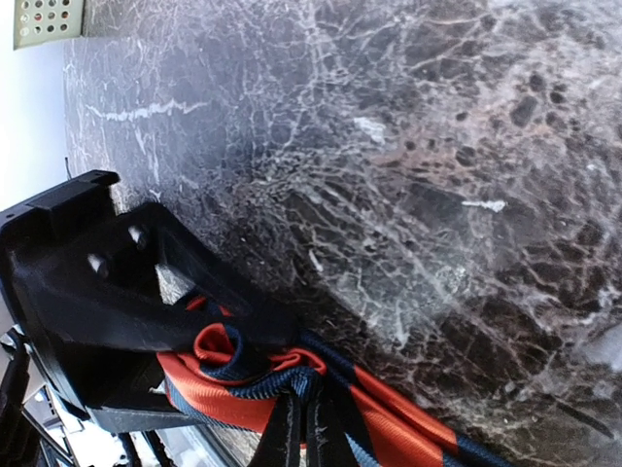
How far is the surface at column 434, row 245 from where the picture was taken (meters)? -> 0.066 m.
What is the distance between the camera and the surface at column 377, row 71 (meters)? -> 0.064 m.
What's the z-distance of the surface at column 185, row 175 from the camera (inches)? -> 5.5 in.
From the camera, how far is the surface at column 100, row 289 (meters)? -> 0.079 m.
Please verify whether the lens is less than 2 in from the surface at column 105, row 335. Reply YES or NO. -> NO.
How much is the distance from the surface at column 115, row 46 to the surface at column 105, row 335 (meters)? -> 0.206 m.
